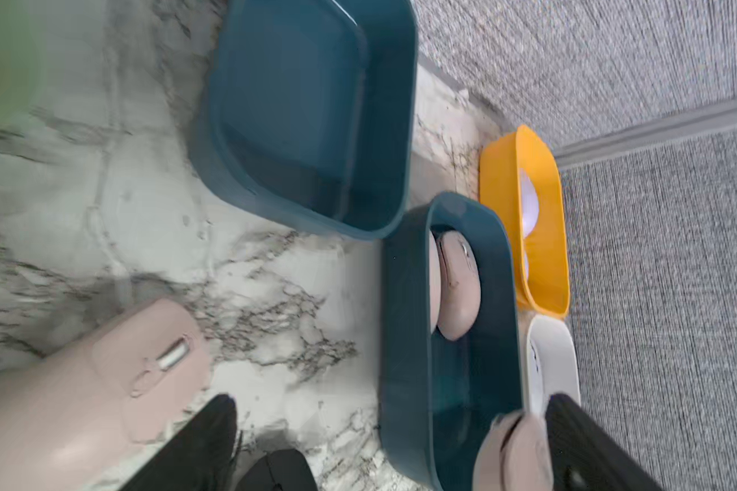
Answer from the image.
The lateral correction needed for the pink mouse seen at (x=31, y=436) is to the left.
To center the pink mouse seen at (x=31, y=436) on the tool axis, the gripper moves 14.5 cm left and 6.4 cm down.
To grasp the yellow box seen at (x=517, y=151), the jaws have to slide right.
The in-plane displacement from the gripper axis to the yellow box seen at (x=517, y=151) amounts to 17.3 cm right and 8.4 cm down.
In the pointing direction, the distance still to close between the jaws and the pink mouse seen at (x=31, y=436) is 3.5 cm.
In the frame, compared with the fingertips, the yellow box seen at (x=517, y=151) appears higher.
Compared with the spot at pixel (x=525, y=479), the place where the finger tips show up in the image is higher.
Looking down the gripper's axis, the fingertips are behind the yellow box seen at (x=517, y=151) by 39.8 cm.
